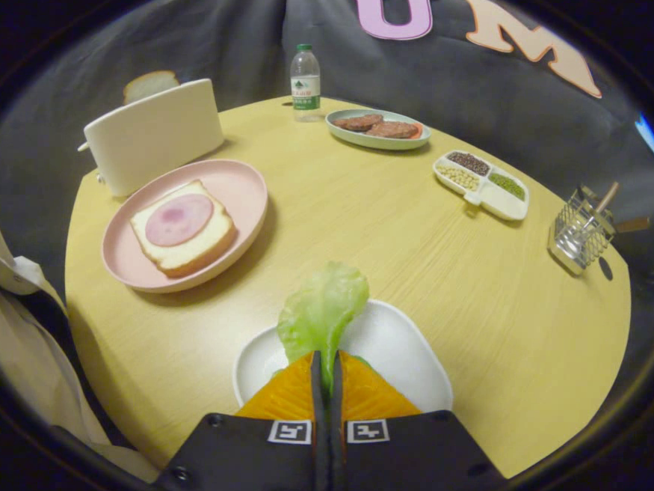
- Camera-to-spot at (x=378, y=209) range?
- approx. 297 mm
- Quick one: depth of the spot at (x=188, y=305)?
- approx. 201 mm
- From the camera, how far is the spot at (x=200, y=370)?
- approx. 160 mm
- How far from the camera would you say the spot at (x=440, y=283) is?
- approx. 228 mm
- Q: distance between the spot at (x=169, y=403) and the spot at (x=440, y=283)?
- approx. 291 mm
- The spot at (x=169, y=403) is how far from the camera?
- approx. 132 mm
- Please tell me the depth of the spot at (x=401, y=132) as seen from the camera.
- approx. 411 mm
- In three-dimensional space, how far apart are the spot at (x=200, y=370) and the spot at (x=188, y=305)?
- approx. 73 mm
